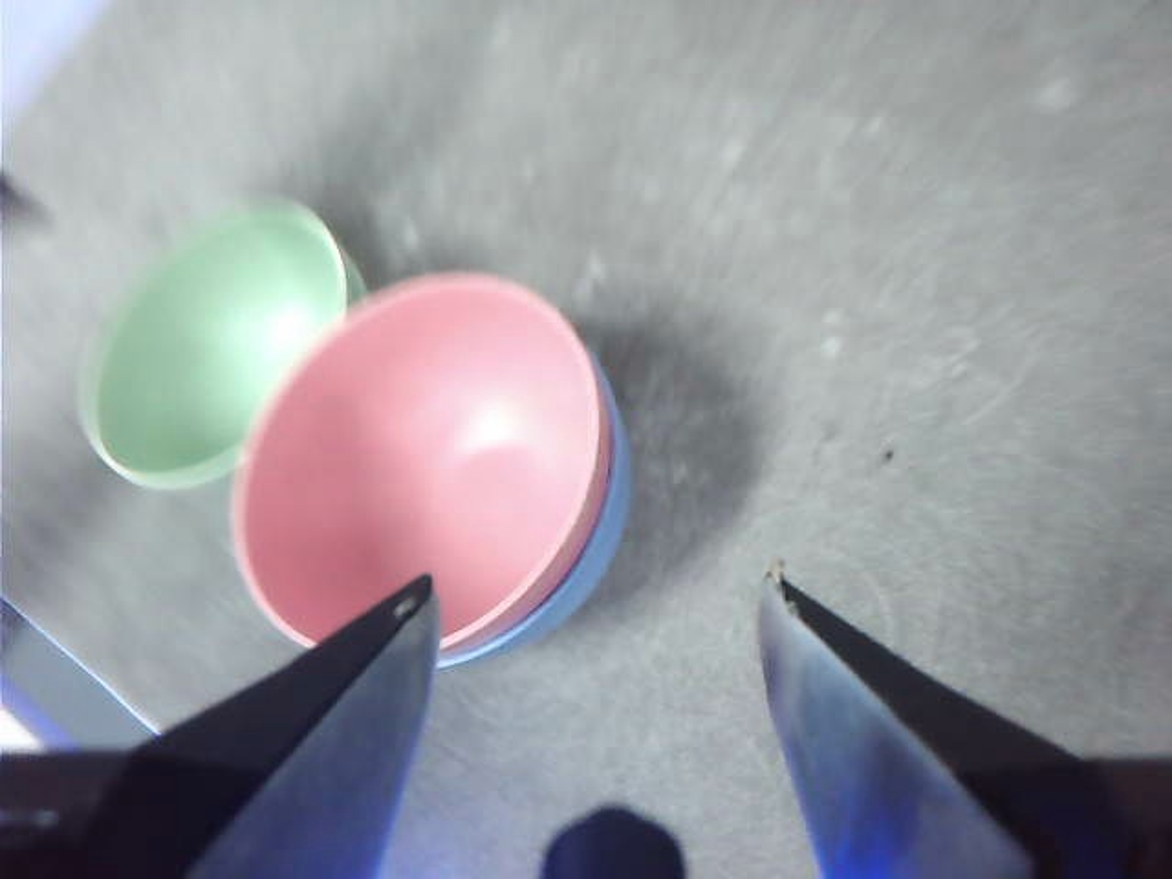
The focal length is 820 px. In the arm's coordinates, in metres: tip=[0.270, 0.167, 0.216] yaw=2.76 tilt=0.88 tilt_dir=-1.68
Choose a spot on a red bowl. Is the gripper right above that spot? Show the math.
Red bowl: pixel (423, 451)
Spot straight below the gripper: (766, 745)
Error right in the image ≈ -0.145 m
Error up in the image ≈ 0.129 m
Image right, in the arm's axes = (cos(yaw), sin(yaw)) = (cos(2.76), sin(2.76)) = (-0.928, 0.372)
Image up, in the arm's axes = (-sin(yaw), cos(yaw)) = (-0.372, -0.928)
Move = error right × image right + error up × image up = -0.145 × (-0.928, 0.372) + 0.129 × (-0.372, -0.928) = (0.087, -0.174) m
New position = tip + move = (0.270, 0.167) + (0.087, -0.174) = (0.357, -0.007) m
Length of the move = √(0.087² + (-0.174)²) = 0.195 m
Lined up (within 0.02 m)? 0.195 ≥ 0.02, so no
